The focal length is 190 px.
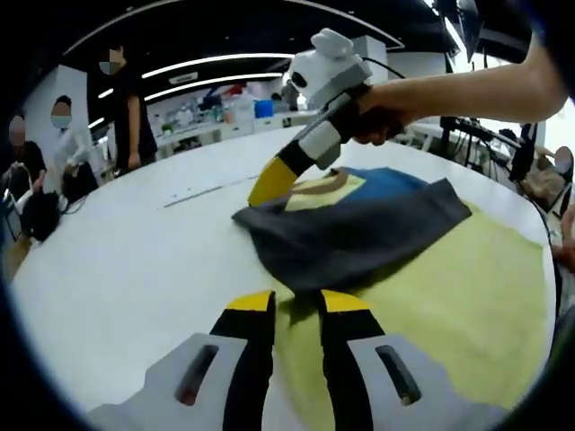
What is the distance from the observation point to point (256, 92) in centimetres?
500.5

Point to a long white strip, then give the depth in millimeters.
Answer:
(212, 190), 346 millimeters

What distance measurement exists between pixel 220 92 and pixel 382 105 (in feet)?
20.157

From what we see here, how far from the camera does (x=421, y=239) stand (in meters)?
0.180

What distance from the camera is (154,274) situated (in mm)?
167

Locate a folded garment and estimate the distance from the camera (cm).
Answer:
[350, 229], 20.6 cm

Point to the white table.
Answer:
(117,260)

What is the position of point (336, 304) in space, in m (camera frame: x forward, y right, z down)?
(0.094, 0.022, 0.050)

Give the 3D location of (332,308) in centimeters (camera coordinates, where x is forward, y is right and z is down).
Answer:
(9.1, 2.0, 5.1)

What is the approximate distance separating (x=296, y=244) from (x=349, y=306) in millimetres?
100

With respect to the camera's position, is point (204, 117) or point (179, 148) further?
point (204, 117)

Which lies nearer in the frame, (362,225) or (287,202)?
(362,225)

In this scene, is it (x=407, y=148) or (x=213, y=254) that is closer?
(x=213, y=254)

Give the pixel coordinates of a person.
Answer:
(126,107)

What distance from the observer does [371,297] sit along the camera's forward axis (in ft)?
0.439

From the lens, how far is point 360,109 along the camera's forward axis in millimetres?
167

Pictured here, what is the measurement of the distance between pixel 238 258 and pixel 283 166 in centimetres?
10.4

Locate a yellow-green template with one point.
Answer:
(449,296)

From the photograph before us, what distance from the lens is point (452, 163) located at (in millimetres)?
426

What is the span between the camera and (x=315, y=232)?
0.206m

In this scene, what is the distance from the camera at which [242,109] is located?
2029 mm

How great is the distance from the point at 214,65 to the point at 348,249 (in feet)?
19.128
